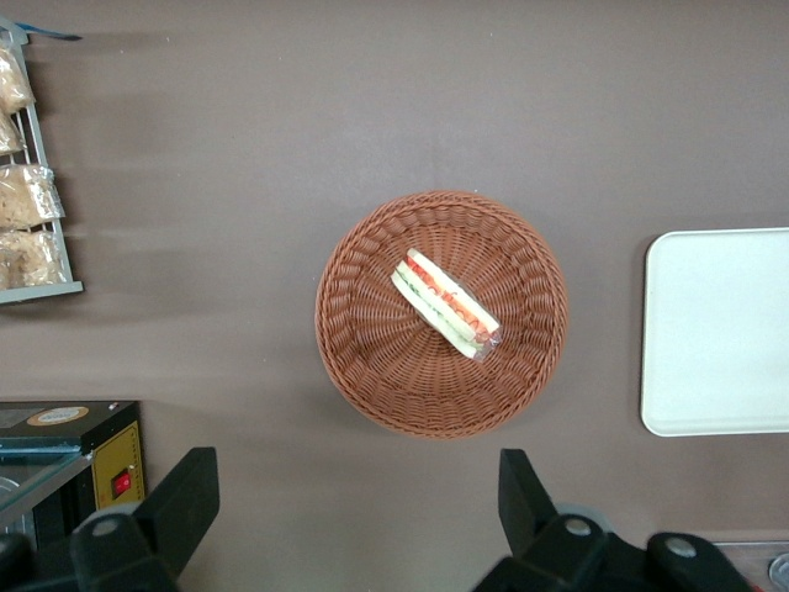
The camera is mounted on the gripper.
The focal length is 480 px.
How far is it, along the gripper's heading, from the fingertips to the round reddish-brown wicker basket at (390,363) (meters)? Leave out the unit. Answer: 0.433
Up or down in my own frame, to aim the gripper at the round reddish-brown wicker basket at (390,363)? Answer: down
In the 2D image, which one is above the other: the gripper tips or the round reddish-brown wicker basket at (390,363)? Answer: the round reddish-brown wicker basket at (390,363)
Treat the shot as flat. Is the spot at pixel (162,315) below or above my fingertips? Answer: above
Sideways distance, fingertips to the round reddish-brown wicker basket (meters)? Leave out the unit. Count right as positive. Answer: +0.005
